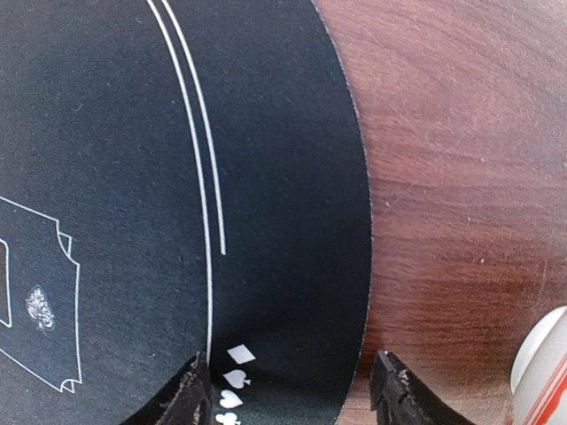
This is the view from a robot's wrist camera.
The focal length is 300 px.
Prompt: Tell me how far into the scene the spot at pixel (439, 279) sits, measured from the camera. [centimetres]
Response: 9.1

Prompt: Please determine how far apart the spot at pixel (184, 34) and the spot at pixel (38, 233) are. [centimetres]
Response: 9.9

Prompt: Taking 15 cm as the threshold, is the black mat at (107, 177) beyond it from the camera?
Response: No.

Prompt: Tell me how far into the scene the spot at pixel (184, 34) sits, measured from the camera. [centimetres]
Response: 9.0

Prompt: Quick check: how far is the spot at pixel (439, 279) from the black mat at (107, 177)? [centimetres]
Response: 12.0

Prompt: what depth is the spot at pixel (408, 282) at
[centimetres]
Response: 9.1

